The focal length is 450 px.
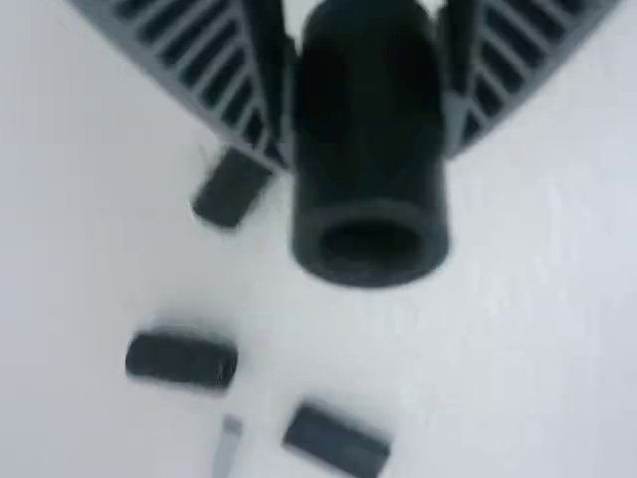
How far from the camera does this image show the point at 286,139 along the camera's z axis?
6.7 cm

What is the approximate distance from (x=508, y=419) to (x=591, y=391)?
5.3 cm

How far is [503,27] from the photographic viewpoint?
0.048 metres

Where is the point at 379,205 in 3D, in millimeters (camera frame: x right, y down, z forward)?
(6, -4, 53)

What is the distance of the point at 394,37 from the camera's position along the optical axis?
2.41 inches

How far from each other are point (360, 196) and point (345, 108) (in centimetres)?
1.3

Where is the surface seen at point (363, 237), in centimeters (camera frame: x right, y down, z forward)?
(0.5, 0.0, 6.5)

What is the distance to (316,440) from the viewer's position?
23.9cm

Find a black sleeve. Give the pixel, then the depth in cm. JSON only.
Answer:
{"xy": [369, 180], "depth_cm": 5.3}

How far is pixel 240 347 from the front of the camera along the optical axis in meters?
0.261

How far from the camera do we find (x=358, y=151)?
0.055 meters

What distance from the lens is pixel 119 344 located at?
0.847ft

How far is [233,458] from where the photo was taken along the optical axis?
23.9 centimetres
